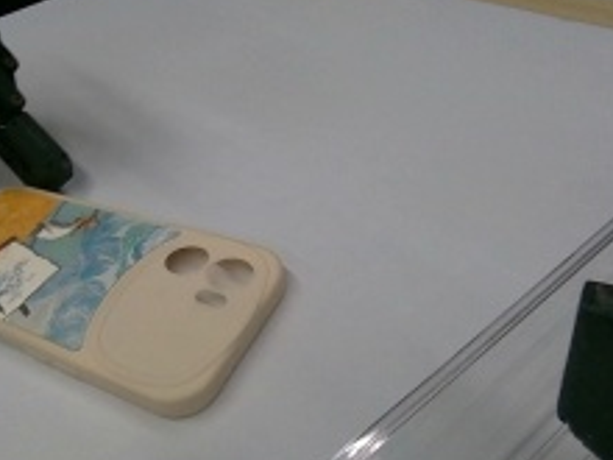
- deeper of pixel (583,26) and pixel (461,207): pixel (583,26)
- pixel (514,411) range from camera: 20 centimetres
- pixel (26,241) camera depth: 26 centimetres
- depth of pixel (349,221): 27 centimetres
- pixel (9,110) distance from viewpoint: 29 centimetres
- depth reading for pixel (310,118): 33 centimetres
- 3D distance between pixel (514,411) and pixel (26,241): 21 centimetres
